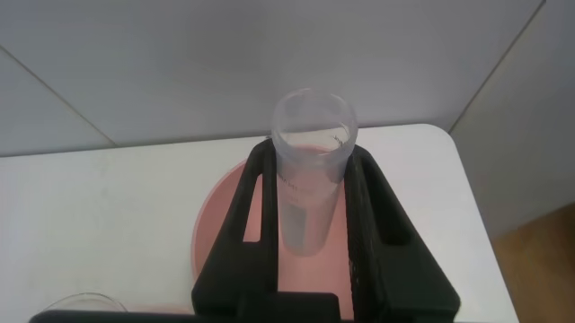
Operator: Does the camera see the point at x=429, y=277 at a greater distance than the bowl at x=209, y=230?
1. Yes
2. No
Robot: 2
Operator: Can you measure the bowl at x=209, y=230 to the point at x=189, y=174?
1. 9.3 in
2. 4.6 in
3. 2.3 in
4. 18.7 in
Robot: 2
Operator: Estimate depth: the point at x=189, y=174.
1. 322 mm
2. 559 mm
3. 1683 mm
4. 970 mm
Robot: 1
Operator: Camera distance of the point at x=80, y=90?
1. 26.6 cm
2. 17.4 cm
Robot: 1
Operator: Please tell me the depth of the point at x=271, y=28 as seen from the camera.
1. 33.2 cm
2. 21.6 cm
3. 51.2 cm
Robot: 2
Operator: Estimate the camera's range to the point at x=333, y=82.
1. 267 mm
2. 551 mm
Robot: 1
